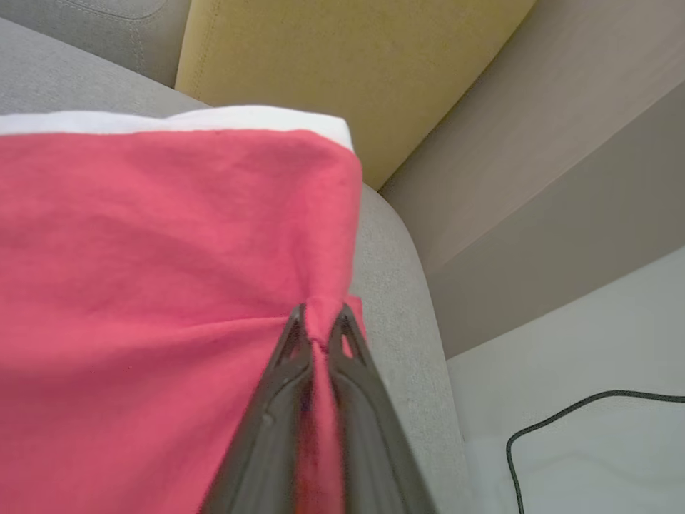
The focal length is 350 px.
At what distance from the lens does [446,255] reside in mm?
423

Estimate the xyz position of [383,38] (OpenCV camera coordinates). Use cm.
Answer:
(3.9, -21.1, 35.8)

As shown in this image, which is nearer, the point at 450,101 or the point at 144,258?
the point at 144,258

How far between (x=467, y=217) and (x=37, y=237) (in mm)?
386

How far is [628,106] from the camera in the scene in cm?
29.9

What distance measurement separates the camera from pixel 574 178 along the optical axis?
1.081ft

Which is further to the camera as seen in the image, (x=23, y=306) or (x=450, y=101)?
(x=450, y=101)

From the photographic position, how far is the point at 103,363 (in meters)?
0.100

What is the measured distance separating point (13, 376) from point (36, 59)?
264mm

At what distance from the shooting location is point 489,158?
0.405 metres

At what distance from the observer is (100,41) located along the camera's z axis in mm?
382

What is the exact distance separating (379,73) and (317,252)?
0.341 m

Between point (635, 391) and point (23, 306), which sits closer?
point (23, 306)

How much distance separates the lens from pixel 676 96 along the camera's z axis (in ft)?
0.907

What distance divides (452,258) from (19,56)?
0.423 metres

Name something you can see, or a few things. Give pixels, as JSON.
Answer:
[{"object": "black cable", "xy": [610, 393]}]

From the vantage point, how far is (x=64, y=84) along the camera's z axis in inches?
9.49

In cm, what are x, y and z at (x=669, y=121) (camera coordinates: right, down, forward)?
(25.5, -10.6, 29.0)
